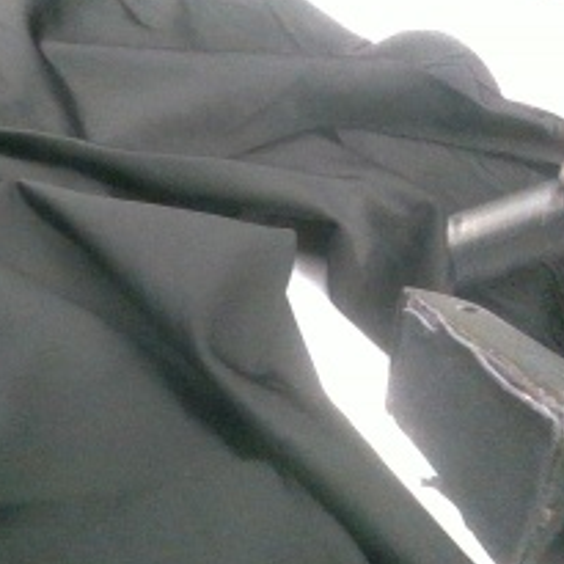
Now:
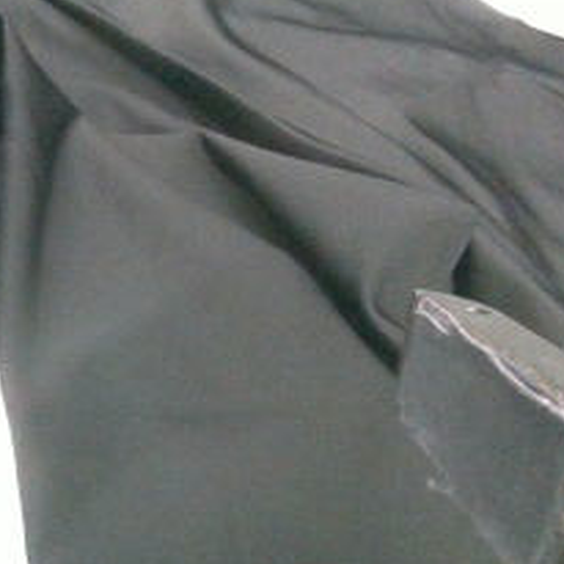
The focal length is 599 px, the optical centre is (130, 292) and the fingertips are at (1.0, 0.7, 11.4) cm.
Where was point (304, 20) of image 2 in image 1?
[142, 45]
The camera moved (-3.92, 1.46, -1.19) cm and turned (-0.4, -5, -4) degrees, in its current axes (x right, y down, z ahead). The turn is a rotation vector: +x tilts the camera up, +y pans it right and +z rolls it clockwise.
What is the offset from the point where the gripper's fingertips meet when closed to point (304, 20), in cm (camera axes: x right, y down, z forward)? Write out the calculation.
In image 1: (142, 45)
Lens distortion: small
With the camera's turn undone = (142, 45) rotated by (0.4, 5, 4) degrees = (212, 42)
Disparity in x = 212 − 304 = -92 px
Pixels from centre = 212 − 130 = 82 px
Depth = (focal length × move right − pixels from centre × move ahead) / disparity = (599 × (-3.92) − 82 × (-1.19)) / (-92) = (-2348.08 − (-97.58)) / (-92) = -2250.5 / (-92) = 24.5 cm
Right of the camera = (x − centre x) × depth / focal length = (304 − 130) × 24.5 / 599 = 7.1 cm
Down from the camera = (y − centre y) × depth / focal length = (20 − 292) × 24.5 / 599 = -11.1 cm
From the fingertips = (right, down, depth) − fingertips = (7.1, -11.1, 24.5) − (1.0, 0.7, 11.4) = (6.1, -11.8, 13.1) cm
Between the fingers? no
